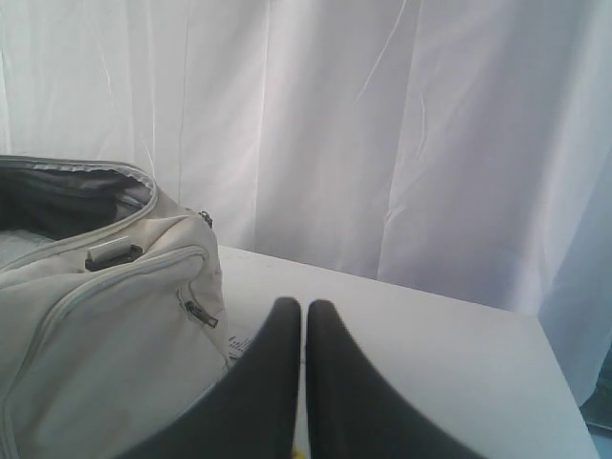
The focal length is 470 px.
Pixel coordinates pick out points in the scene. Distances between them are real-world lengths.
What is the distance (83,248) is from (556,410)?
561 millimetres

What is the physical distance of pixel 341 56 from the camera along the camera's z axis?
75.6 centimetres

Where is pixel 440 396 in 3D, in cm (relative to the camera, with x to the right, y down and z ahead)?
(16.3, 22.6, 57.3)

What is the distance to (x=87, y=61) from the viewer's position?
2.890ft

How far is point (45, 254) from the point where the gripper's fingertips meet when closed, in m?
0.30

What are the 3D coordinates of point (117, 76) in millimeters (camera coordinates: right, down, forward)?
(-345, -242, 872)

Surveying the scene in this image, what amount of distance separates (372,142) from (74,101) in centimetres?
57.8

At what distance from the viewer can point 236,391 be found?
0.08m

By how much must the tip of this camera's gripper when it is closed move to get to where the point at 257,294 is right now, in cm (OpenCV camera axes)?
(-7.3, 10.1, 61.6)

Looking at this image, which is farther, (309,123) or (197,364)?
(309,123)

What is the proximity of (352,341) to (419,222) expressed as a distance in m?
0.76

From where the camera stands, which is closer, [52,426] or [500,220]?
[52,426]

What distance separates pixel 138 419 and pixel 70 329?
0.12m

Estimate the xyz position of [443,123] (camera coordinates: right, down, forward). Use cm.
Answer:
(22.3, -13.7, 76.3)

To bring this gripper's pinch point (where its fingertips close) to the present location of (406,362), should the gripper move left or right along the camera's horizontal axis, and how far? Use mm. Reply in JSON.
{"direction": "right", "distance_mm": 135}

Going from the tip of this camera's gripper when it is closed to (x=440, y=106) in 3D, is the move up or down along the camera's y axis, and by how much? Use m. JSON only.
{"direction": "up", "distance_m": 0.196}

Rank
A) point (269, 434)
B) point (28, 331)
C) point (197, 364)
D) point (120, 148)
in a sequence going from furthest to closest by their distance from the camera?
point (120, 148)
point (197, 364)
point (28, 331)
point (269, 434)

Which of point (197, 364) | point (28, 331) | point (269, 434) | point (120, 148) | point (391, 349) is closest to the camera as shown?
point (269, 434)

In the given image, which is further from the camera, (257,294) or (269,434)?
(257,294)

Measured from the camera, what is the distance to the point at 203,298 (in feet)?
1.67

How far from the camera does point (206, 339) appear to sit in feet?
1.61

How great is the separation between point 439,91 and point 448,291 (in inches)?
13.92

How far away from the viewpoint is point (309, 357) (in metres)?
0.10

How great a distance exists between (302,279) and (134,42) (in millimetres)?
513

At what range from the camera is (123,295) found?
0.36m

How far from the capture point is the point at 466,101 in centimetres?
74.6

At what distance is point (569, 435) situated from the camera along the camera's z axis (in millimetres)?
538
